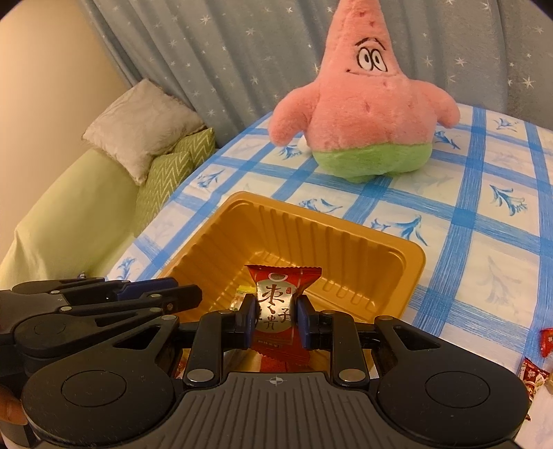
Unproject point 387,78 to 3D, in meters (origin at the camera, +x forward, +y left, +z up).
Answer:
(0.212, -0.115, 0.166)

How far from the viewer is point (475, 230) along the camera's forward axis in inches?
8.33

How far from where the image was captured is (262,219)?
0.883ft

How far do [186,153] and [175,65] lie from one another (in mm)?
432

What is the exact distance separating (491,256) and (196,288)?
0.895ft

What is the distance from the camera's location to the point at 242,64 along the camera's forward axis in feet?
2.233

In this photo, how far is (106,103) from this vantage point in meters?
1.038

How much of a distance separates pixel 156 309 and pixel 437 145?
0.400 meters

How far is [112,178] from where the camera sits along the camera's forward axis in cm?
95.7

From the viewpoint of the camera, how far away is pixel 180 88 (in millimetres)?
961

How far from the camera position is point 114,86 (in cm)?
103.4

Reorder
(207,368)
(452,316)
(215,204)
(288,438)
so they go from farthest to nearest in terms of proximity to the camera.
(215,204), (452,316), (207,368), (288,438)

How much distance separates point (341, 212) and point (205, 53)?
0.828 meters

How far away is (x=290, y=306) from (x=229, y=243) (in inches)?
6.55

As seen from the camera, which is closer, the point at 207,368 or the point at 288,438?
the point at 288,438

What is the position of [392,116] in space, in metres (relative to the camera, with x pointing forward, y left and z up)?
(0.215, -0.114, 0.121)

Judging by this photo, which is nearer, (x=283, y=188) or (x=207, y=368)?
(x=207, y=368)

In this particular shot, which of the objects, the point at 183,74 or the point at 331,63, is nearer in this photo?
the point at 331,63

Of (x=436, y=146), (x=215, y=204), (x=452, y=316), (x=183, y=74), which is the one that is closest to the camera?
(x=452, y=316)

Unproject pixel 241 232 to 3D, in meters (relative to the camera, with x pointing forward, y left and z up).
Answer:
(0.288, 0.039, 0.008)

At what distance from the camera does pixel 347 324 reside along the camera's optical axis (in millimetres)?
86

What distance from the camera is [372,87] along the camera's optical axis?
0.701ft

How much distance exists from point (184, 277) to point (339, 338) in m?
0.212
